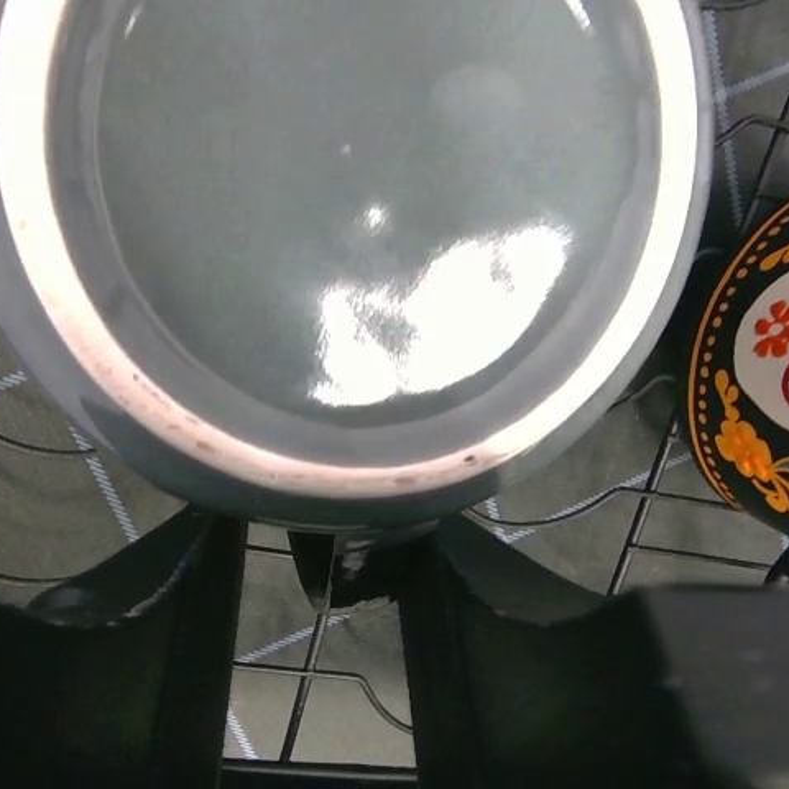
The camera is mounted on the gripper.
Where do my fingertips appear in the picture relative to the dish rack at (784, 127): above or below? Below
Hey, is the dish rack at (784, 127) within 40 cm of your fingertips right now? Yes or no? Yes
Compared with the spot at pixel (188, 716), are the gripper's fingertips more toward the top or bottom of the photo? Top
